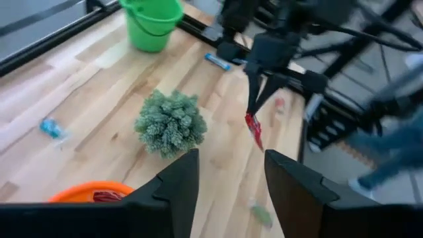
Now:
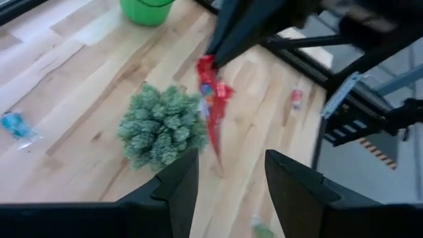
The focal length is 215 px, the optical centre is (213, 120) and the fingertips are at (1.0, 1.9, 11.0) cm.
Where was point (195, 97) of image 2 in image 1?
[194, 96]
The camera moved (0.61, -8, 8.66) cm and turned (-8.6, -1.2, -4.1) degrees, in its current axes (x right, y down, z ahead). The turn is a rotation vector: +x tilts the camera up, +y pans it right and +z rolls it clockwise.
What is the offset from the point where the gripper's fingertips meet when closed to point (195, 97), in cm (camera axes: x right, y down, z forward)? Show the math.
In image 1: (194, 96)
Lens distortion: small
Corrected for the turn = (194, 96) rotated by (8.6, 1.2, 4.1) degrees = (201, 61)
Shift in y = 61 - 97 = -36 px
Pixels from centre = 61 - 120 = -59 px
Depth = (focal length * move down - pixels from centre * move ahead) / shift = (215 * (-8) - (-59) * 8.66) / (-36) = (-1720 - (-510.94)) / (-36) = -1209.06 / (-36) = 33.6 cm
Right of the camera = (x - centre x) * depth / focal length = (195 - 213) * 33.6 / 215 = -2.8 cm
Down from the camera = (y - centre y) * depth / focal length = (97 - 120) * 33.6 / 215 = -3.6 cm
From the fingertips = (right, down, depth) - fingertips = (-2.8, -3.6, 33.6) - (1.0, 1.9, 11.0) = (-3.8, -5.5, 22.6) cm
Between the fingers? no
